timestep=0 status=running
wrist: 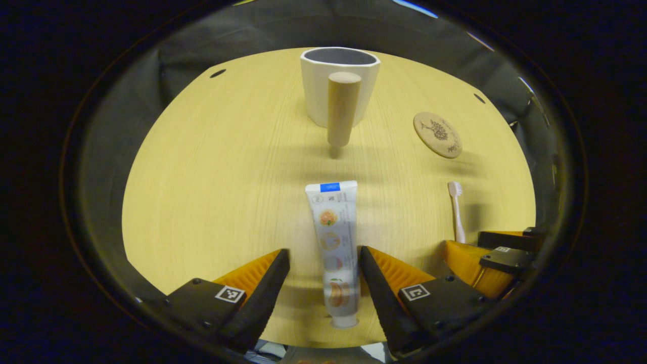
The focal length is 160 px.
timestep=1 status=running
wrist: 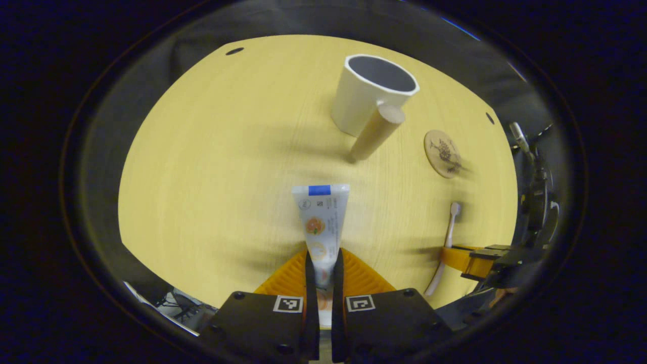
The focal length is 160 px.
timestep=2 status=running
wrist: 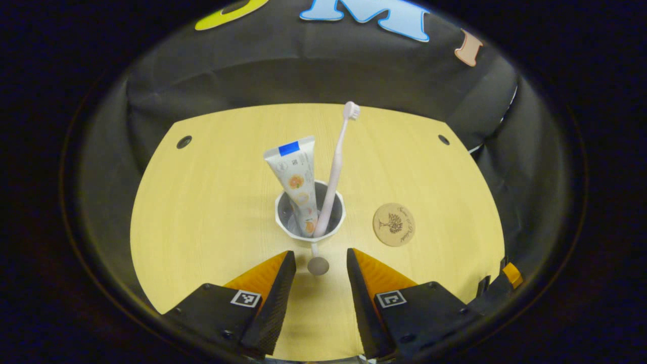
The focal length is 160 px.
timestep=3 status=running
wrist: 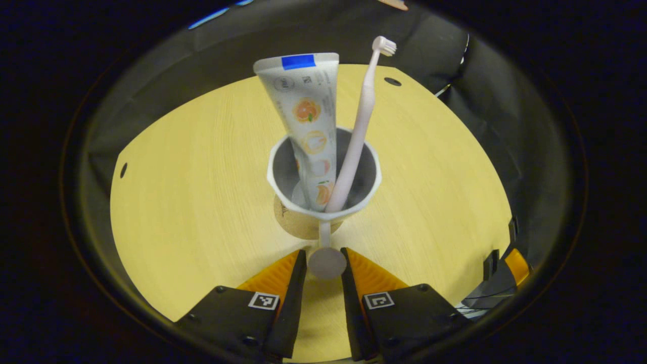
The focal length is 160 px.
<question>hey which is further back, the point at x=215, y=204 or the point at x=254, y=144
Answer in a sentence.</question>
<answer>My answer is the point at x=254, y=144.</answer>
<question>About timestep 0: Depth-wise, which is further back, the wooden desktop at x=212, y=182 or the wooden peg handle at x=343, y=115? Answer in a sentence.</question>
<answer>The wooden desktop is deeper.</answer>
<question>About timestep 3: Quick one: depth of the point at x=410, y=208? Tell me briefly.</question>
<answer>8 inches, roughly.</answer>
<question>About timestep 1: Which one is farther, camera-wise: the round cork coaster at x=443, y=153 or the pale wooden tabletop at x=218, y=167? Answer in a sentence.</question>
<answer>The round cork coaster is further away.</answer>
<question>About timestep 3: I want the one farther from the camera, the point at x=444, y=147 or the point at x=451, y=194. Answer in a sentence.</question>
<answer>It's the point at x=444, y=147.</answer>
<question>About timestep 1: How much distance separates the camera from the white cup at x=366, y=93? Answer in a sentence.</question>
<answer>That's 5 inches.</answer>
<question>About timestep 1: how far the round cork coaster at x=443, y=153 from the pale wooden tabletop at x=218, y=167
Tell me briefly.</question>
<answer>Roughly 14 inches in a straight line.</answer>
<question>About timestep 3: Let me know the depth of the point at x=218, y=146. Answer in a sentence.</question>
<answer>I'd estimate 9 inches.</answer>
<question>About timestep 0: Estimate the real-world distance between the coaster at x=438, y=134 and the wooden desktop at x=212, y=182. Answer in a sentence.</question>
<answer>They're about 13 inches apart.</answer>
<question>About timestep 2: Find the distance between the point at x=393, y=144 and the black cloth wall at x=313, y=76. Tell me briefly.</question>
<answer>Just about 15 inches.</answer>
